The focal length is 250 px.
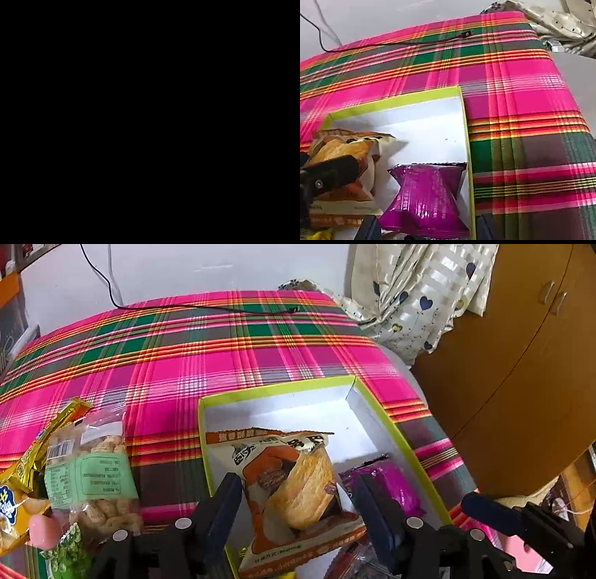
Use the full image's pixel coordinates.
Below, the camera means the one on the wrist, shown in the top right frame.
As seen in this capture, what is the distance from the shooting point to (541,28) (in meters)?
0.593

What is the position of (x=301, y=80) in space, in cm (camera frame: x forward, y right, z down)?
(46.9, -30.5, -9.4)

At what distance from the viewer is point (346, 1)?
632 mm

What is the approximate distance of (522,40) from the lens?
374mm

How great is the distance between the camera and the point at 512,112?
0.829 ft

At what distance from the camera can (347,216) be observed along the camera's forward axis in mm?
164

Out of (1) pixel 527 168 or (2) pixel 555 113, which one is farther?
(2) pixel 555 113

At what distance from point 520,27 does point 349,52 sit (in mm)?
347

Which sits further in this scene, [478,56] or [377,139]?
[478,56]

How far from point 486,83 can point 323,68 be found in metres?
0.355

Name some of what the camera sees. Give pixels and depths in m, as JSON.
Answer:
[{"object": "magenta packet", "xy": [428, 201], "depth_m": 0.157}]

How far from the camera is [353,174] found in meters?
0.153

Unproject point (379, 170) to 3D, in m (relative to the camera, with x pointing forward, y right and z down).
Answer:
(0.224, -0.063, 0.046)

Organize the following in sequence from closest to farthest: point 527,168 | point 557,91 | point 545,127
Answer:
point 527,168 → point 545,127 → point 557,91

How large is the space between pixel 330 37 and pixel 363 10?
145 millimetres

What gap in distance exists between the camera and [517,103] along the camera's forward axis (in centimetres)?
26.3

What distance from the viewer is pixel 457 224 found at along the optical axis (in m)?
0.151

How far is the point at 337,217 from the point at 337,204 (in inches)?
0.43
